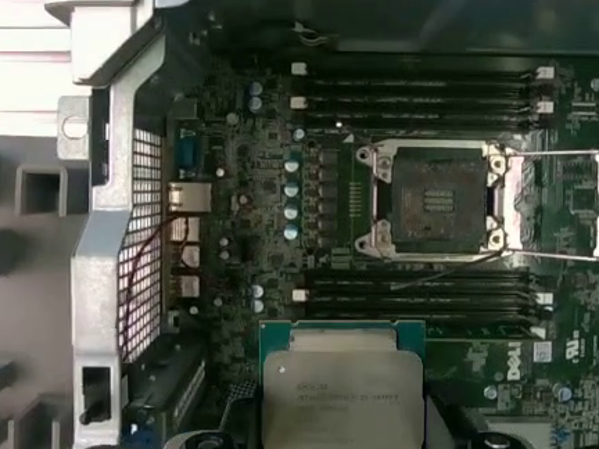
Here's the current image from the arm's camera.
Input: Length of the straight line joining the socket located at (436, 198) and the point at (516, 311) in meters? Round it.
Output: 0.09 m
Input: how far behind the cpu located at (343, 413), depth-wise, is the point at (516, 311) in meters? Round it.
Output: 0.19 m
Input: Tell me how far it is between the cpu located at (343, 413) and the point at (275, 377). Give it in meters. Round it.
Output: 0.02 m
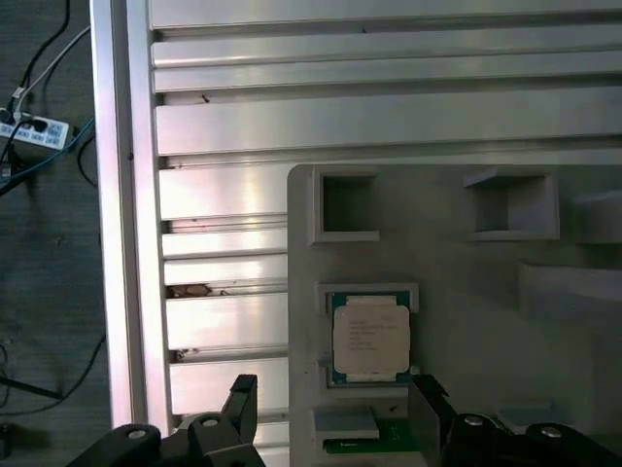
Input: Length of the straight line joining the grey tray located at (466, 293) and the point at (583, 375) in meters? Round it.
Output: 0.09 m
Input: Tell me how far it is between the point at (336, 98) and the point at (302, 196). Give it in meters. Round it.
Output: 0.07 m
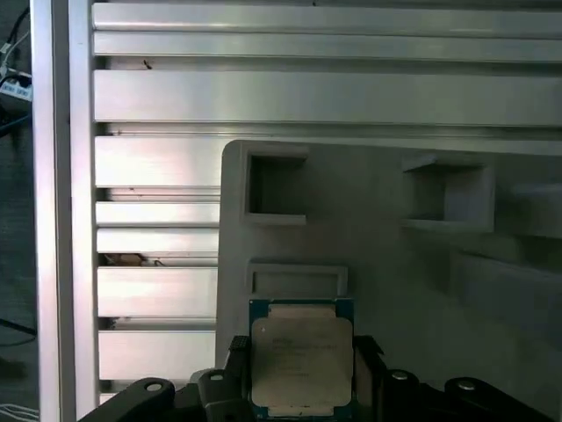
Input: Length of the straight line joining the cpu located at (300, 356) and the point at (361, 319) in meters? Round it.
Output: 0.08 m
Input: Tell me how far it is between the point at (38, 205) and the point at (327, 205). Give it in meters. Round it.
Output: 0.18 m
